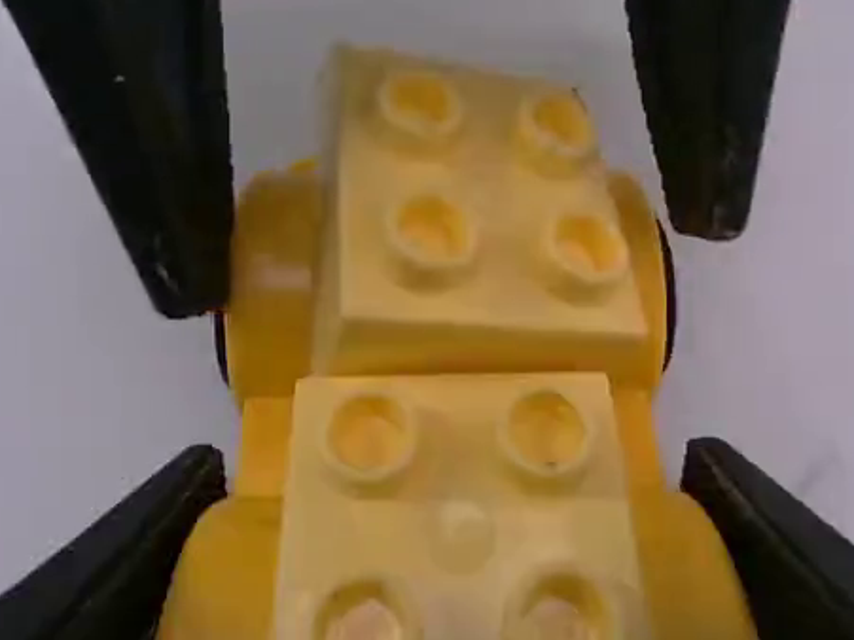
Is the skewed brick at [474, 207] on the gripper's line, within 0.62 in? No
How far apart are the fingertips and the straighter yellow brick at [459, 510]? About 0.030 m
